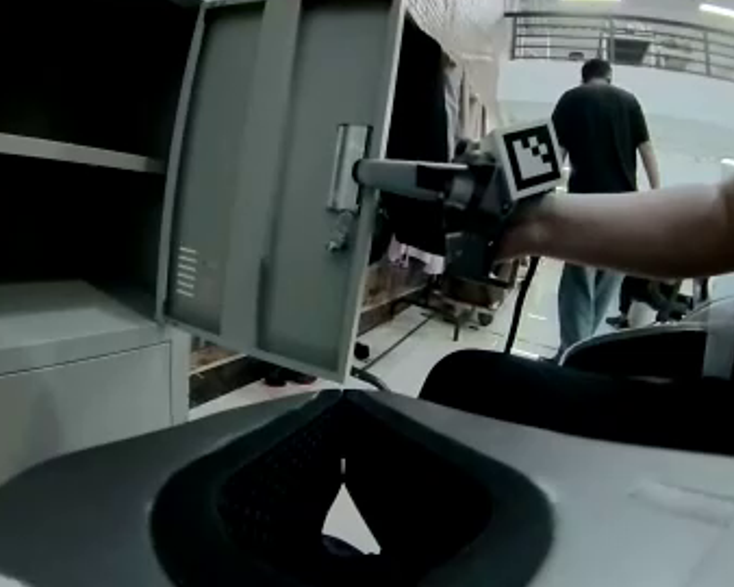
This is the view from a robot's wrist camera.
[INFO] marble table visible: False
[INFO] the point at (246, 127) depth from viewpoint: 32.2 centimetres
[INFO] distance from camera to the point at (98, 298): 39.5 centimetres
